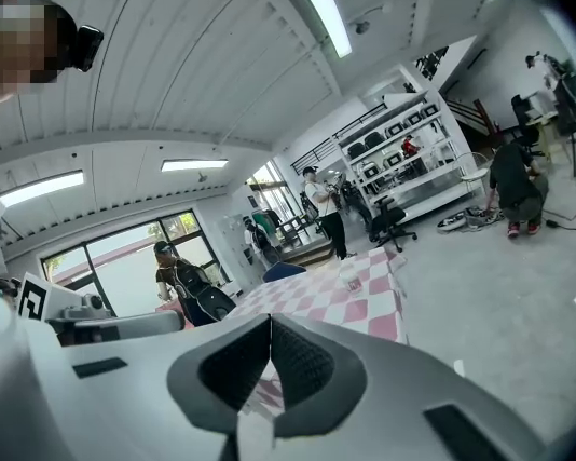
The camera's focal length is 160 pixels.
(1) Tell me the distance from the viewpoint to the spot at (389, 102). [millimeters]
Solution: 5770 millimeters
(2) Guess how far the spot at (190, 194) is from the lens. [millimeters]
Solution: 3620 millimeters
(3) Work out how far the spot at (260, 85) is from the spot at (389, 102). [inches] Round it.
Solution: 294 inches
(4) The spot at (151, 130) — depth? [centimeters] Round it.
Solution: 145 centimeters
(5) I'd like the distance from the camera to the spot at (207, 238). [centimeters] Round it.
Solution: 391 centimeters
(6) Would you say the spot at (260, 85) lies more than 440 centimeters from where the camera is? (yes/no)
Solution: no
